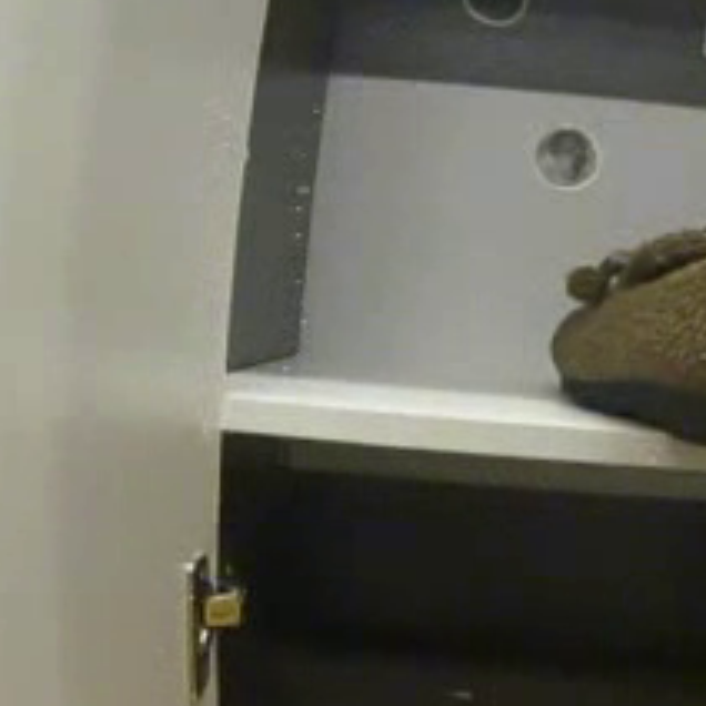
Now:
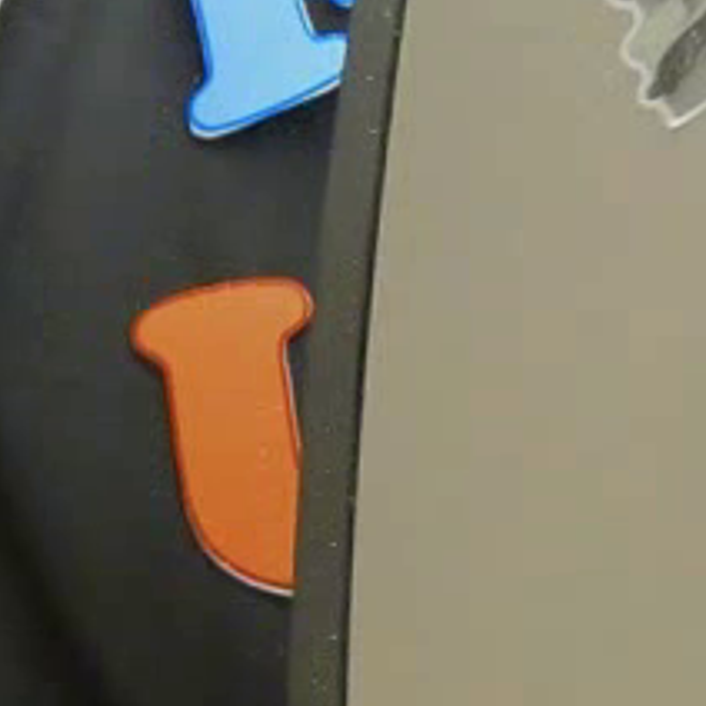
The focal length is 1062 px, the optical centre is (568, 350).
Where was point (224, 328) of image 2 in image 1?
hidden
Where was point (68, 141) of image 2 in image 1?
out of view
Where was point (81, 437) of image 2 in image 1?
out of view
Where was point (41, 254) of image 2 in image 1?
out of view
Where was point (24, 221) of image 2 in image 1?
out of view
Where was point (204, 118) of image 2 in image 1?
out of view
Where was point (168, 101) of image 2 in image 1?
out of view
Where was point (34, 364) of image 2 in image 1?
out of view
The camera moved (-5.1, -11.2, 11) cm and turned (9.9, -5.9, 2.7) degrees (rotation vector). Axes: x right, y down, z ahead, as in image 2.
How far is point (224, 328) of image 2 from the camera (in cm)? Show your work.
In image 1: hidden, so can't triangulate
Depth: about 87.4 cm
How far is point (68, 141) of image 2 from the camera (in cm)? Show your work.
In image 1: out of view, so can't triangulate
Depth: about 91.6 cm
